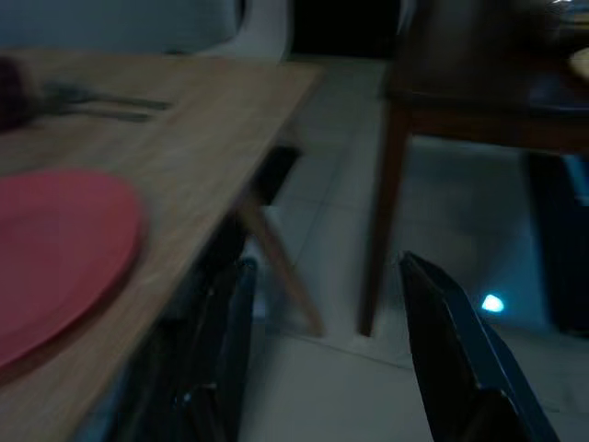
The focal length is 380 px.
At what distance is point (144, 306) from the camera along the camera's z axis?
0.822 feet

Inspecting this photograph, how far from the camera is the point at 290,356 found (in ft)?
3.132

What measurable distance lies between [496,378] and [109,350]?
226mm

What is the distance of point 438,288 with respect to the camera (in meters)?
0.085

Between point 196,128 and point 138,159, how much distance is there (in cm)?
7.6

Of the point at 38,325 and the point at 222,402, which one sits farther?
the point at 38,325

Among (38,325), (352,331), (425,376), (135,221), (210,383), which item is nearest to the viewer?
(210,383)

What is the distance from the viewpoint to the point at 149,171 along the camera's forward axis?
1.176 ft

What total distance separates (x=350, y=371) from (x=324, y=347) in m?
0.090

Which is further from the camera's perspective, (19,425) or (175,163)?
(175,163)

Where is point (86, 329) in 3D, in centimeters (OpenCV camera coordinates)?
(-13.2, 7.1, 23.8)

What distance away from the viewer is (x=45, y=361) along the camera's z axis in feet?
0.733

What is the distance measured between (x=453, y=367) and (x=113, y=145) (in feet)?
1.348

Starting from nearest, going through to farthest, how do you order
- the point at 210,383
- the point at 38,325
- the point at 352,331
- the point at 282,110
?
the point at 210,383
the point at 38,325
the point at 282,110
the point at 352,331

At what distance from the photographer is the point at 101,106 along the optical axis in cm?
47.4

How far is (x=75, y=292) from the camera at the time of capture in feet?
0.824

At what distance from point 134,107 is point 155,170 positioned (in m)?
0.154

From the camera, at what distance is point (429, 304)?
0.087 m

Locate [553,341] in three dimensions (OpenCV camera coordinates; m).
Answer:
(0.659, 0.317, 0.955)

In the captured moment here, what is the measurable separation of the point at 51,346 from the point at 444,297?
242mm

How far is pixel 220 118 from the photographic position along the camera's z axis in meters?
0.434

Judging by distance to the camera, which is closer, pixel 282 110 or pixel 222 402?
pixel 222 402

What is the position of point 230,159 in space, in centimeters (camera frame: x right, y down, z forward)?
(-6.4, -5.7, 37.3)
